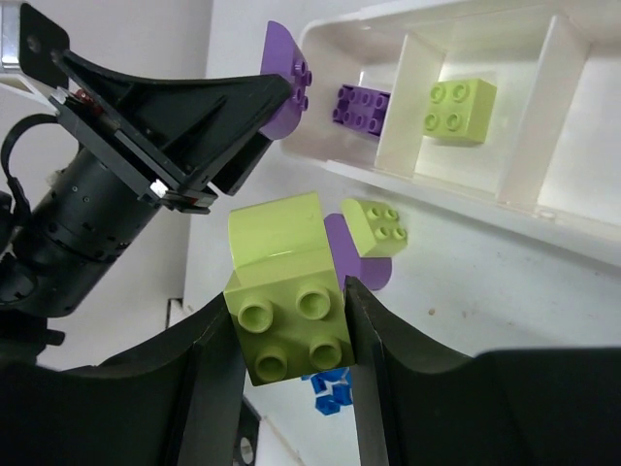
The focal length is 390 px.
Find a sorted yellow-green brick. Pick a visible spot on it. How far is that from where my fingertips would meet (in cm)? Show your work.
Where the fingertips would meet: pixel (298, 285), depth ≈ 14.9 cm
Sorted yellow-green brick: pixel (378, 235), depth ≈ 25.9 cm
Forward = object depth − fingertip depth = 25.9 − 14.9 = 11.0 cm
Right of the fingertips ≈ 5.0 cm
Down from the fingertips ≈ -1.9 cm
Straight-line distance = √(forward² + right² + down²) = √(11.0² + 5.0² + (-1.9)²) = 12.2 cm
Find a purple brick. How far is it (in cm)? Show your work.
Location: (361, 107)
Edges: (355, 130), (365, 88)
Size in pixels = √((365 − 355)² + (130 − 88)²) = 43 px
Real size ≈ 3.0 cm
Distance = focal length × real size ÷ size in pixels = 390 × 3.0 ÷ 43 = 27.2 cm
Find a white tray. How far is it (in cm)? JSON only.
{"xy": [541, 180], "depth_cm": 19.3}
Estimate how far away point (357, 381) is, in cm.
10.0
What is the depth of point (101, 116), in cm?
21.2
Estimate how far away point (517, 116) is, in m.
0.206
